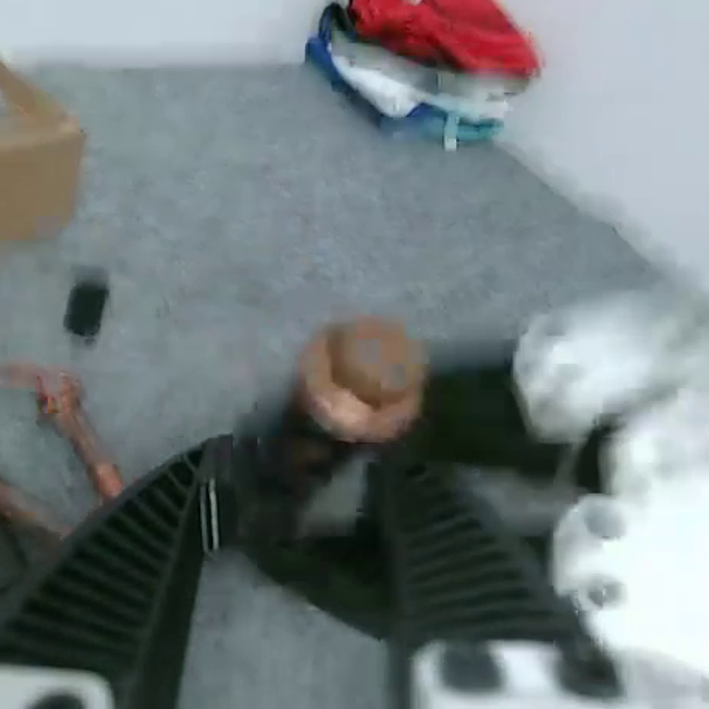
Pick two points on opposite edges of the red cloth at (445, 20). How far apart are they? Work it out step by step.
Actual size ≈ 16.7 cm
Edges: (350, 12), (517, 27)
Apparent size = √((517 − 350)² + (27 − 12)²) = 168 px
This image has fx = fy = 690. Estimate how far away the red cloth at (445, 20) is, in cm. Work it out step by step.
Depth = focal length × actual size / apparent size = 690 × 16.7 / 168 = 68.6 cm
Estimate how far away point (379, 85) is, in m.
0.62
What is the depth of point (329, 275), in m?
0.46
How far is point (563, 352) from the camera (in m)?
0.14
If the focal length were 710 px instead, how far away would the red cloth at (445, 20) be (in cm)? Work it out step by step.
Depth = focal length × actual size / apparent size = 710 × 16.7 / 168 = 70.6 cm
